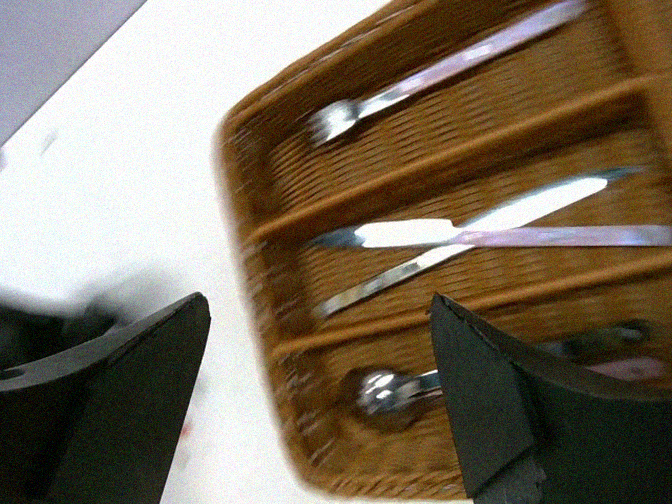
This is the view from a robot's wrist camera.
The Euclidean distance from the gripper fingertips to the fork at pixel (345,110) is 20.8 centimetres.
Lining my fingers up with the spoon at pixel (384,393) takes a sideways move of 4.2 centimetres right.
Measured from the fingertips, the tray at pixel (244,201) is 19.5 centimetres away.
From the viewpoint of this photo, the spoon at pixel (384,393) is 30.6 centimetres away.
